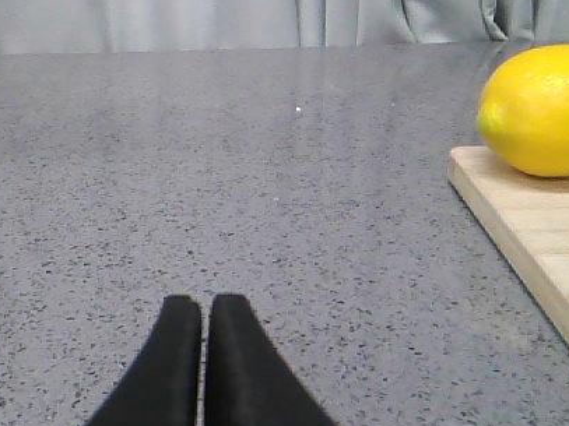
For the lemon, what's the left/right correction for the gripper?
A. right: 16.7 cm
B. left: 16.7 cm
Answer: A
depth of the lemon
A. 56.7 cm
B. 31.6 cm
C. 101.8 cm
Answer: B
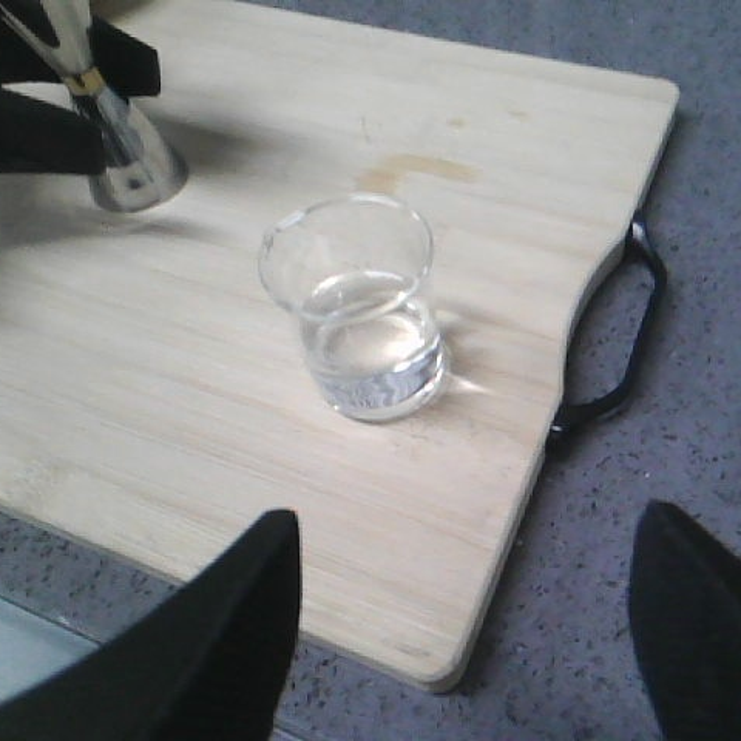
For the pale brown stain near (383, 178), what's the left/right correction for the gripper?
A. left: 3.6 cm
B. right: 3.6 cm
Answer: A
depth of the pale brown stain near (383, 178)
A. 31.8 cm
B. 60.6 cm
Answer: A
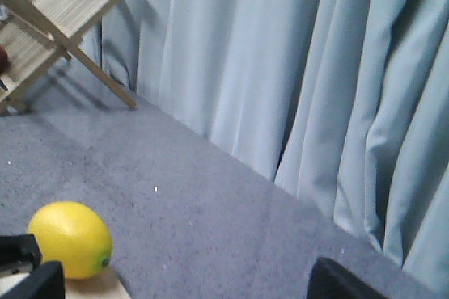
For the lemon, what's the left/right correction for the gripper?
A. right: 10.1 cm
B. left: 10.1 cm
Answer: B
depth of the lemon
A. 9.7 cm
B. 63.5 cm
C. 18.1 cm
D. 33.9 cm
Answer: D
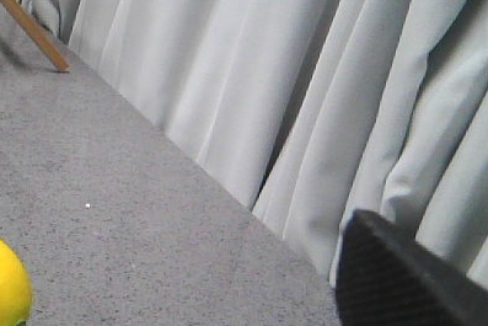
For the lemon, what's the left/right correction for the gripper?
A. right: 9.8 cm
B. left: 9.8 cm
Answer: B
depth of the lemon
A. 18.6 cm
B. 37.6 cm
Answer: B
